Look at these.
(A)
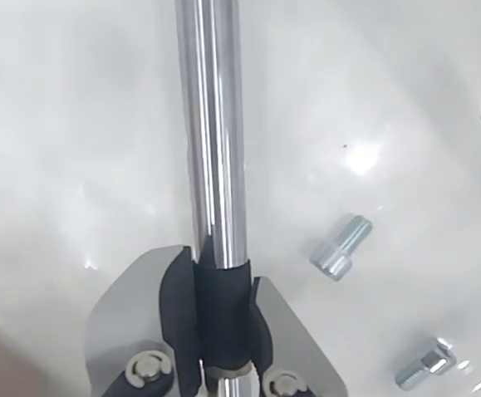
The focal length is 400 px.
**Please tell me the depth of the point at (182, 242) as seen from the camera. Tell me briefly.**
That's 0.138 m.

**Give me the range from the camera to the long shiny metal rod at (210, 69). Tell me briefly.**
Roughly 0.113 m from the viewpoint.

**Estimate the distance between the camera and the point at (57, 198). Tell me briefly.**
Maybe 0.133 m.

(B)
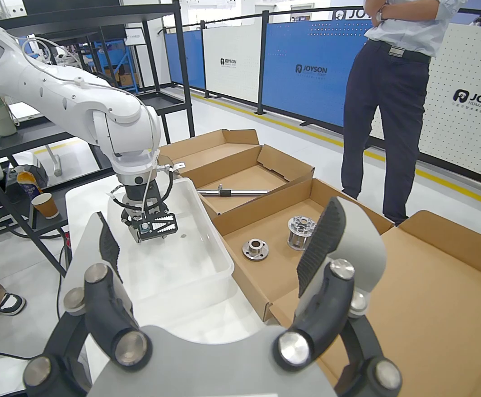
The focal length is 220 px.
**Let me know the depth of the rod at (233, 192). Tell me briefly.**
The rod at (233, 192) sits about 0.625 m away.

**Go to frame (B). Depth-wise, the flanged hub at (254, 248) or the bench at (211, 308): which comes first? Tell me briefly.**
The bench is closest.

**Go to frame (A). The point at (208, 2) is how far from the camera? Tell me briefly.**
0.114 m or so.

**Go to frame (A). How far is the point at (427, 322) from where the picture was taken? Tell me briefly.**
Looks like 0.150 m.

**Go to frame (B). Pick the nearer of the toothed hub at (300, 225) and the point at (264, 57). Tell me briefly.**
Going with the toothed hub at (300, 225).

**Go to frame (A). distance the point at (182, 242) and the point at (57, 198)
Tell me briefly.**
Looks like 0.045 m.

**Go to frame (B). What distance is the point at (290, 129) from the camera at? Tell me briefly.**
Roughly 2.564 m from the viewpoint.

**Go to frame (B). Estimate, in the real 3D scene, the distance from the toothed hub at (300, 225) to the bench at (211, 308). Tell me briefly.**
Roughly 0.232 m.

